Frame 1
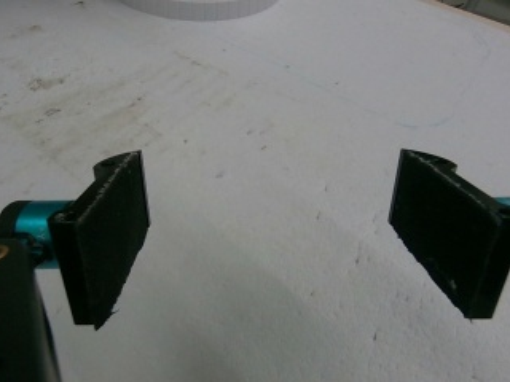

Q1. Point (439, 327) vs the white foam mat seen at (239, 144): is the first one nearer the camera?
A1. yes

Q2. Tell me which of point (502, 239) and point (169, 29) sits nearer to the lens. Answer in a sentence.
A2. Comparing how far point (502, 239) and point (169, 29) are from the camera, the nearer is point (502, 239).

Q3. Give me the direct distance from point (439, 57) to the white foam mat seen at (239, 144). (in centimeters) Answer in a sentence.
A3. The 3D distance between point (439, 57) and the white foam mat seen at (239, 144) comes to 19.7 centimetres.

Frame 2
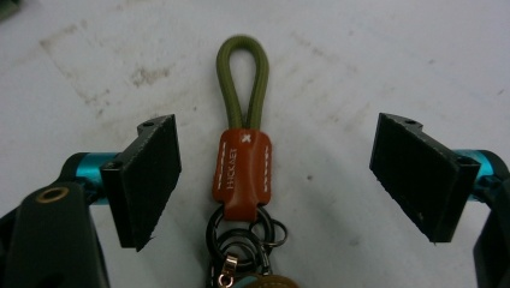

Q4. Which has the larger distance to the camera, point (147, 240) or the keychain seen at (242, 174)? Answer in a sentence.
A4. As for point (147, 240) and the keychain seen at (242, 174), the farther away is the keychain seen at (242, 174).

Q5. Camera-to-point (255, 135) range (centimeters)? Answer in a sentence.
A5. In this image, the depth of point (255, 135) is roughly 11.3 centimetres.

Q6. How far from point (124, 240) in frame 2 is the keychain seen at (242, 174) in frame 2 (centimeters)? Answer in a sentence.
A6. The segment joining the keychain seen at (242, 174) in frame 2 and point (124, 240) in frame 2 has a length of 4.8 centimetres.

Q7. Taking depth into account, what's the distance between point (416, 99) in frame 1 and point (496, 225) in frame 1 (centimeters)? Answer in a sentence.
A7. A string stretched from point (416, 99) in frame 1 to point (496, 225) in frame 1 would measure 19.3 centimetres.

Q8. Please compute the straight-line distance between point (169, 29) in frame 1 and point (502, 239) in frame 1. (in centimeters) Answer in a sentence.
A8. The direct distance between point (169, 29) in frame 1 and point (502, 239) in frame 1 works out to 26.8 centimetres.

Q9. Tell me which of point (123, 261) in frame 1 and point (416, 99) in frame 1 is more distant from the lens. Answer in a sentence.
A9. Comparing point (416, 99) in frame 1 and point (123, 261) in frame 1, the more distant object is point (416, 99) in frame 1.

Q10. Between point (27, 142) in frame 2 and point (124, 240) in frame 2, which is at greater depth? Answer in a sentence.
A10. Between point (27, 142) in frame 2 and point (124, 240) in frame 2, the object deeper in the scene is point (27, 142) in frame 2.

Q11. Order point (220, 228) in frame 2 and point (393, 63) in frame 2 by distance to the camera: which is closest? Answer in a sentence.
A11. Between point (220, 228) in frame 2 and point (393, 63) in frame 2, the one closer to the camera is point (220, 228) in frame 2.

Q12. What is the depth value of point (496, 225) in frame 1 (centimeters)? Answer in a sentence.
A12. Seen from the camera, point (496, 225) in frame 1 lies at a depth of 7.4 centimetres.

